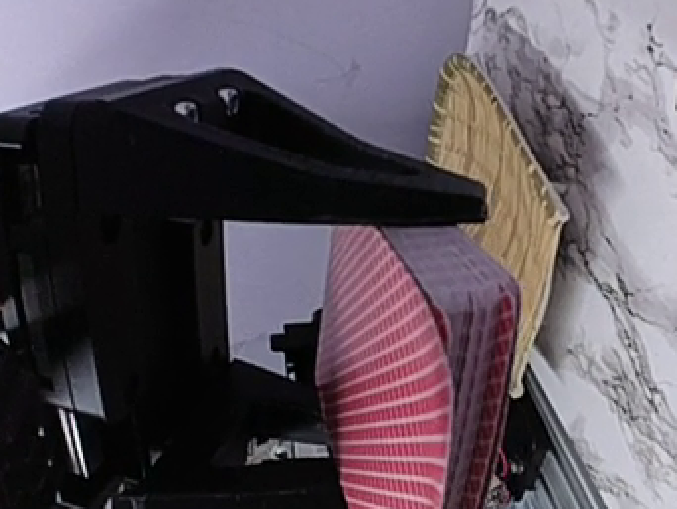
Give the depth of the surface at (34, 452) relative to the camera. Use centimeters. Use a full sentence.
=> Seen from the camera, the surface at (34, 452) lies at a depth of 10.8 cm.
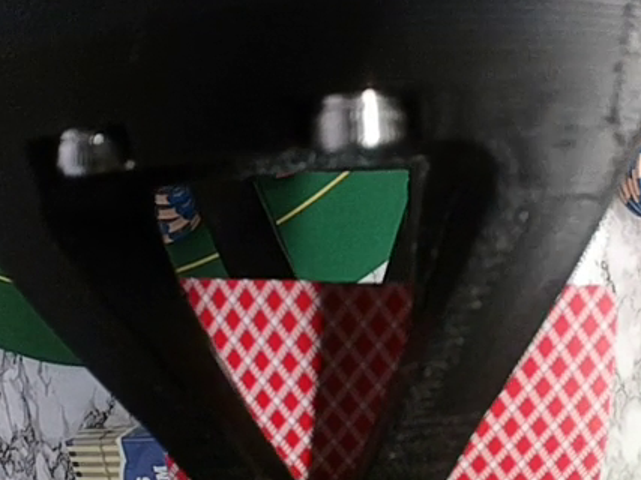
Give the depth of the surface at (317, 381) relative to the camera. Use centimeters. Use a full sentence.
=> Seen from the camera, the surface at (317, 381) lies at a depth of 6.4 cm.
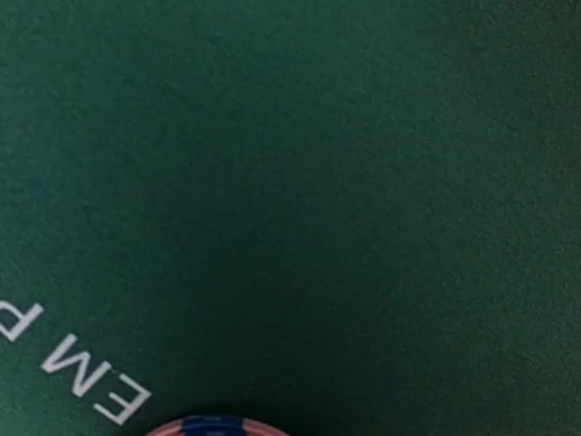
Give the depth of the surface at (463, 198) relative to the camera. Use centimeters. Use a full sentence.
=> Seen from the camera, the surface at (463, 198) lies at a depth of 7.9 cm.
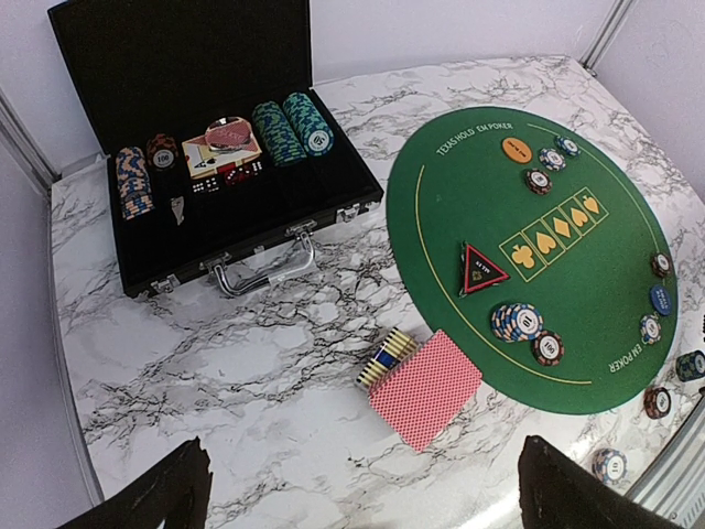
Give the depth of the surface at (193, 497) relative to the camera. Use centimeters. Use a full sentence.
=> Seen from the camera, the surface at (193, 497) lies at a depth of 8.1 cm.
